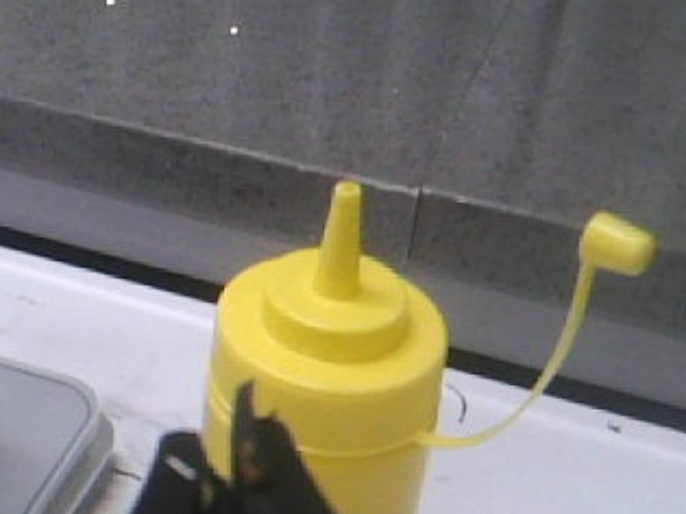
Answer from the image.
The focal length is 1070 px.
### Is point (434, 395) or point (475, 469) the nearer one?
Point (434, 395)

### How far back from the lens is point (475, 362)? I need it in mm.
Roughly 555 mm

### Relative to the camera, is point (504, 62) farther off than point (584, 151)?
Yep

### depth of point (66, 512)
I need it in mm.
Roughly 402 mm

